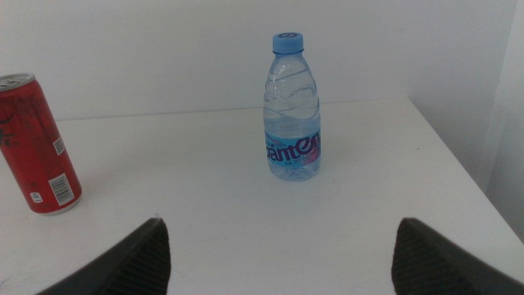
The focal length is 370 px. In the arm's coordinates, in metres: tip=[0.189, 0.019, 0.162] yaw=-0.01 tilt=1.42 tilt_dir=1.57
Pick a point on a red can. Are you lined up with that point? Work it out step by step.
Red can: pixel (31, 143)
Where the gripper would land if lowered straight down: below the image
Gap right in the image ~ -0.246 m
Gap up in the image ~ 0.242 m
Image right, in the arm's axes = (cos(yaw), sin(yaw)) = (cos(-0.01), sin(-0.01)) = (1.000, -0.010)
Image up, in the arm's axes = (-sin(yaw), cos(yaw)) = (0.010, 1.000)
Move = gap right * image right + gap up * image up = -0.246 * (1.000, -0.010) + 0.242 * (0.010, 1.000) = (-0.244, 0.244) m
New position = tip + move = (0.189, 0.019) + (-0.244, 0.244) = (-0.055, 0.263) m
Length of the move = sqrt((-0.244)**2 + 0.244**2) = 0.345 m
Lined up (within 0.02 m)? 0.345 >= 0.02, so no
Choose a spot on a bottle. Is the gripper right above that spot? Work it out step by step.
Bottle: pixel (291, 103)
Where the gripper would land if lowered straight down: below the image
Gap right in the image ~ 0.019 m
Gap up in the image ~ 0.276 m
Image right, in the arm's axes = (cos(yaw), sin(yaw)) = (cos(-0.01), sin(-0.01)) = (1.000, -0.010)
Image up, in the arm's axes = (-sin(yaw), cos(yaw)) = (0.010, 1.000)
Move = gap right * image right + gap up * image up = 0.019 * (1.000, -0.010) + 0.276 * (0.010, 1.000) = (0.022, 0.276) m
New position = tip + move = (0.189, 0.019) + (0.022, 0.276) = (0.211, 0.295) m
Length of the move = sqrt(0.022**2 + 0.276**2) = 0.277 m
Lined up (within 0.02 m)? 0.277 >= 0.02, so no
